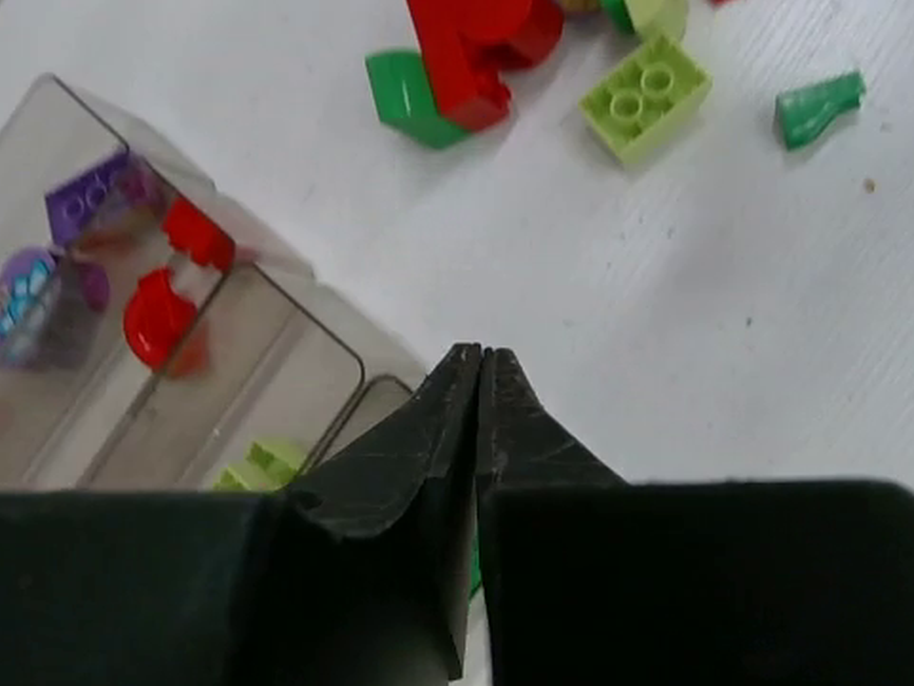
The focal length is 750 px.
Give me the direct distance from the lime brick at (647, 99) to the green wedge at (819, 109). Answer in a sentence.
The estimated distance from the green wedge at (819, 109) to the lime brick at (647, 99) is 67 mm.

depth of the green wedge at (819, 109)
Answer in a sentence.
In camera coordinates, the green wedge at (819, 109) has a depth of 290 mm.

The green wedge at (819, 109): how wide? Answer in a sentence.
The physical width of the green wedge at (819, 109) comes out to 18 mm.

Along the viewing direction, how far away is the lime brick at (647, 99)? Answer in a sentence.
The lime brick at (647, 99) appears at a camera distance of 302 mm.

